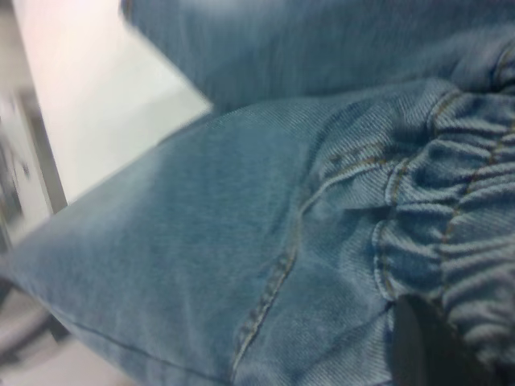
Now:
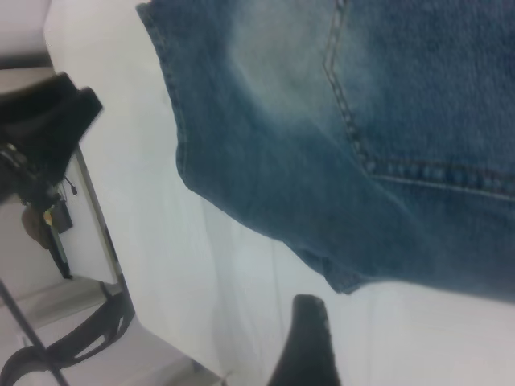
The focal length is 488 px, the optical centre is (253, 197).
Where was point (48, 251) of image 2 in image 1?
out of view
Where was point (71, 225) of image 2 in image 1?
[23, 217]
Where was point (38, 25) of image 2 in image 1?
out of view
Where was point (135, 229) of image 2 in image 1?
[91, 174]
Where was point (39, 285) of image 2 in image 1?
out of view
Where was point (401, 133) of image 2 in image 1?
out of view
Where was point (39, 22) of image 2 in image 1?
out of view
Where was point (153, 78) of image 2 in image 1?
out of view
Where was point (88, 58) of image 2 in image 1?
out of view
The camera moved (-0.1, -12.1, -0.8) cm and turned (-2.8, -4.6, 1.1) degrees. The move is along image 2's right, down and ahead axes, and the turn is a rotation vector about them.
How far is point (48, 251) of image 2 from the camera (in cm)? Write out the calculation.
Match in image 1: out of view, so can't triangulate
Depth ~ 282.1 cm
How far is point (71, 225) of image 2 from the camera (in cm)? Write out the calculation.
Match in image 1: (23, 217)
Lens distortion: small
Without the rotation = (23, 217) rotated by (2.8, 4.6, -1.1) degrees = (70, 197)
Shift in y = 197 - 225 = -28 px
Pixels from centre = 197 - 197 = 0 px
Depth = (focal length * move down - pixels from centre * move ahead) / shift = (488 * (-12.1) - 0 * (-0.8)) / (-28) = (-5904.8 - 0) / (-28) = -5904.8 / (-28) = 210.9 cm
